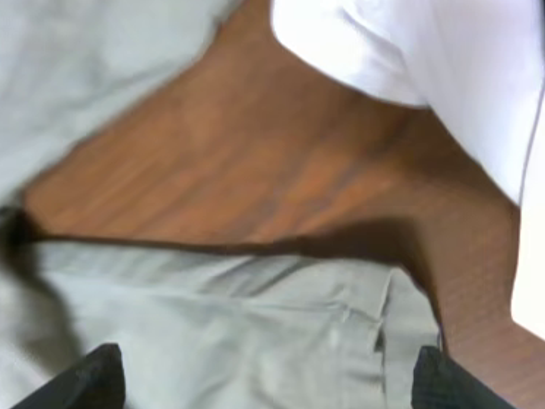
Tell me how far into the scene point column 332, row 152 sits, measured from the camera. I need it in m.
0.221 meters
Looking at this photo, what's the depth of point column 306, row 65? I need it in m.
0.231 meters
Say the depth of point column 471, row 164. I need it in m.
0.193 meters
Point column 114, row 95 — depth? I need it in m.
0.287 meters
What's the length of the vector from point column 240, row 123 to point column 306, row 65? I need it in m.
0.044 meters
